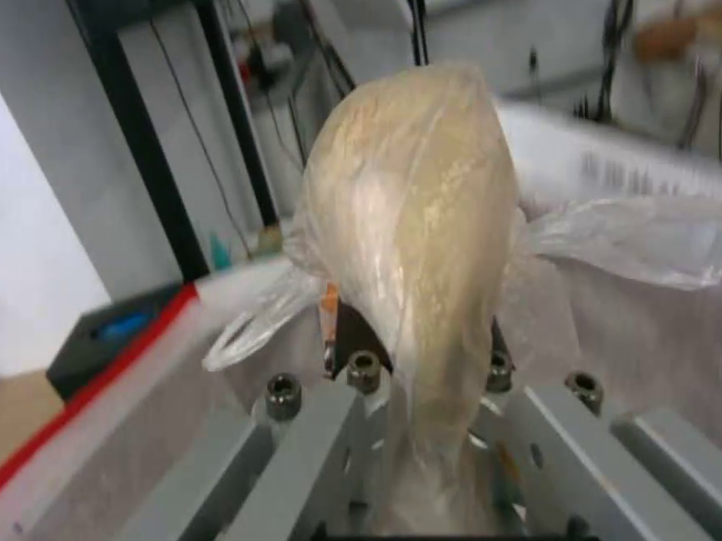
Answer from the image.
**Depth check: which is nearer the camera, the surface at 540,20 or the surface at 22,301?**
The surface at 22,301.

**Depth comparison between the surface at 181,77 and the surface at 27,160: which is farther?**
The surface at 181,77.

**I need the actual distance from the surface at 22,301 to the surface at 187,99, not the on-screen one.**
Around 538 mm.

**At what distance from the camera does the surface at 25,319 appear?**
Around 798 mm.

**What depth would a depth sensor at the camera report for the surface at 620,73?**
Around 1600 mm.

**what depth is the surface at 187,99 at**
Around 1103 mm.

